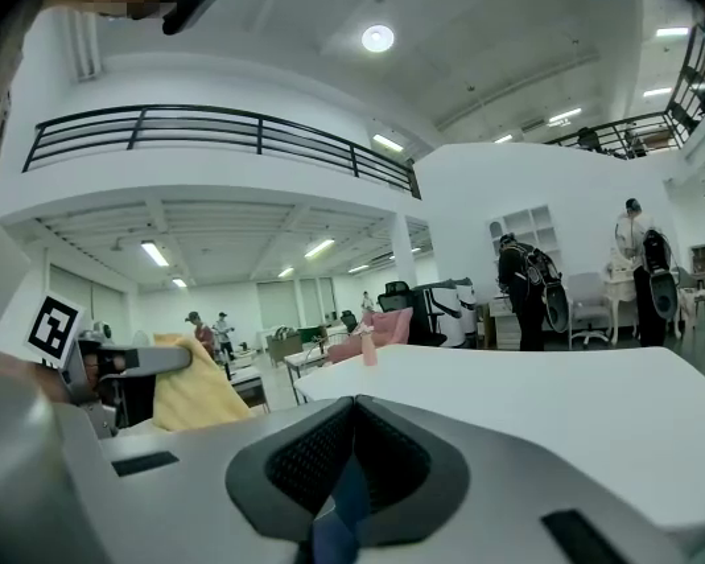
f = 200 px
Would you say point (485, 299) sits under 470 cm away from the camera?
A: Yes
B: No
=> A
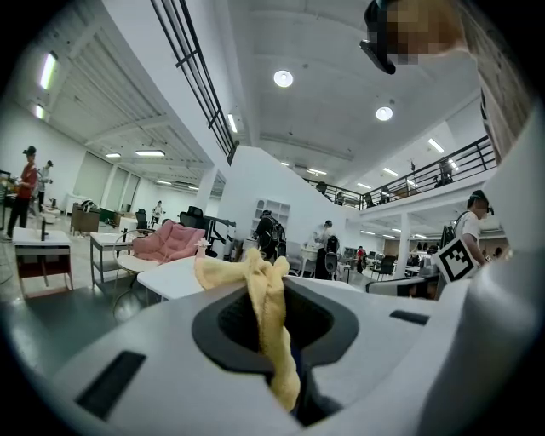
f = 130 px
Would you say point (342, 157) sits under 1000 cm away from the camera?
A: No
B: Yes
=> B
